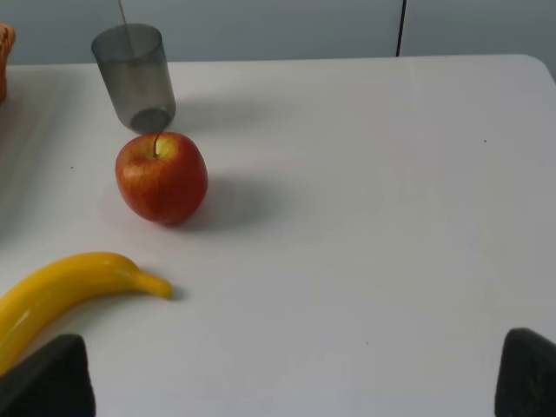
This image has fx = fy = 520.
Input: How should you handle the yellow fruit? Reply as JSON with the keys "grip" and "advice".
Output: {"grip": "gentle", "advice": "Close softly around the middle and avoid squeezing, so it doesn't bruise."}
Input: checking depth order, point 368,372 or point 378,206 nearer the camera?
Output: point 368,372
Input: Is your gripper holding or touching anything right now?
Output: No, nothing appears to be held.
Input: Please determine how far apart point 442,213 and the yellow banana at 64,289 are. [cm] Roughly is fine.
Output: 33
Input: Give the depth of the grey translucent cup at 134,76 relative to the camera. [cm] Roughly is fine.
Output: 53
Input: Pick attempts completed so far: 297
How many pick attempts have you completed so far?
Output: 297 pick attempts
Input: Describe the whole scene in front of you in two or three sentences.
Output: A pale, mostly empty surface has a few objects gathered on its left side. A banana lies closest, with a red apple beyond it and a grey translucent cup behind that. Part of an orange-brown object shows at the left edge, and dark gripper fingers are visible in the bottom corners.
